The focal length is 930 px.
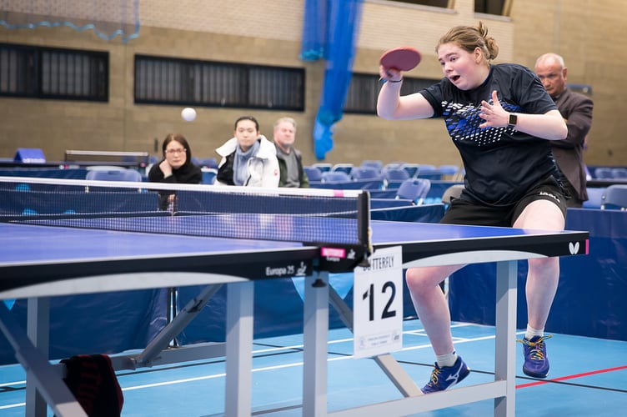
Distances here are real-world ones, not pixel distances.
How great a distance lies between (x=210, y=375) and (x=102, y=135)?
46.4 ft

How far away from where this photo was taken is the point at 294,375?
16.0 feet

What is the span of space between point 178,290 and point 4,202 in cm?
165

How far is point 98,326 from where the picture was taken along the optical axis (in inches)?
206

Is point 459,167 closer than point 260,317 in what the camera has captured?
No

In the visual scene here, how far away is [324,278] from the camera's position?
2.66 metres

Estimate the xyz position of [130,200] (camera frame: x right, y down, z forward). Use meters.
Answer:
(-1.25, -0.05, 6.32)

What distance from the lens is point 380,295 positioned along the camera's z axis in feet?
9.00

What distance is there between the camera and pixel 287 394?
443cm

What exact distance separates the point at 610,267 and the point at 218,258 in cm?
430

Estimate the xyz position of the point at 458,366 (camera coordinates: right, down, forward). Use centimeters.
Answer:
(58, 63, 369)

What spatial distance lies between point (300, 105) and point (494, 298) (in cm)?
1507

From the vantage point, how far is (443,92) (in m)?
3.95

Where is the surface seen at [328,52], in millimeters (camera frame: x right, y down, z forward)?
(328, -3512, 20875)

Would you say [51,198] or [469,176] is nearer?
[469,176]

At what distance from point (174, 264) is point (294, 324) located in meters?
3.89

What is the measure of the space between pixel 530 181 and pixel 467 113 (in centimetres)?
38

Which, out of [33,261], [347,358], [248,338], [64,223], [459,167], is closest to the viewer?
[33,261]

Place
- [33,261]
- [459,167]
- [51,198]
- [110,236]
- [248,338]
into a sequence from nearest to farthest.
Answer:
[33,261] < [248,338] < [110,236] < [51,198] < [459,167]

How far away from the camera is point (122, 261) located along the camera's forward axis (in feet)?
6.93

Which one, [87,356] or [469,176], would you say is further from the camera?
[469,176]

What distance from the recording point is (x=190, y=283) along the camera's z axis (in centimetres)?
221

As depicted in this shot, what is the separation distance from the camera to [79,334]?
203 inches
